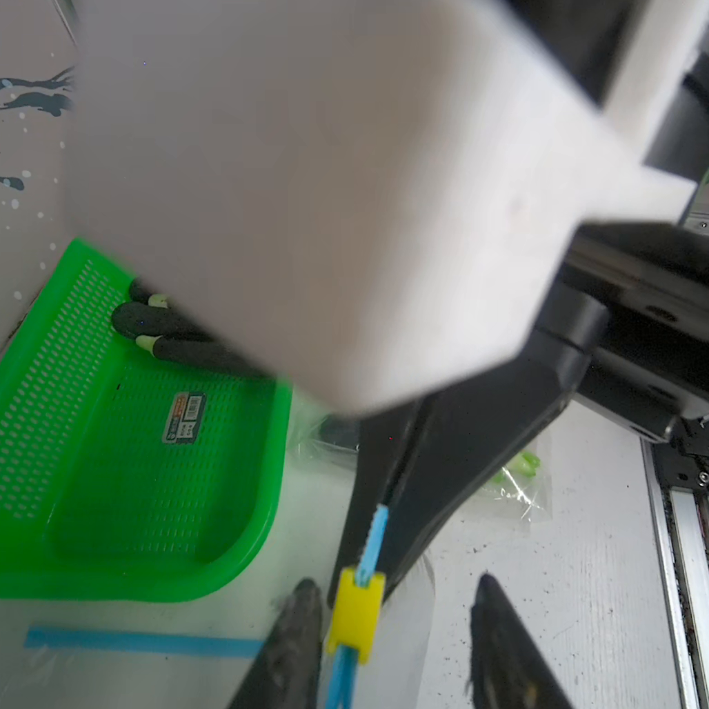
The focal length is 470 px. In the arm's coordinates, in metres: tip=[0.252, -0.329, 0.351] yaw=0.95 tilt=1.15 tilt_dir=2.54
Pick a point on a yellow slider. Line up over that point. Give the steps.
Yellow slider: at (356, 614)
Going straight down, the gripper lands at: (395, 592)
Gap right in the image ≈ -0.007 m
Gap up in the image ≈ -0.004 m
Image right, in the arm's axes = (cos(yaw), sin(yaw)) = (cos(0.95), sin(0.95)) = (0.582, 0.813)
Image up, in the arm's axes = (-sin(yaw), cos(yaw)) = (-0.813, 0.582)
Move = gap right × image right + gap up × image up = -0.007 × (0.582, 0.813) + (-0.004) × (-0.813, 0.582) = (-0.001, -0.008) m
Goal = tip + move = (0.252, -0.329) + (-0.001, -0.008) = (0.251, -0.337) m
Distance to move = √((-0.001)² + (-0.008)²) = 0.008 m
Lined up already (within 0.02 m)? 0.008 < 0.02, so yes
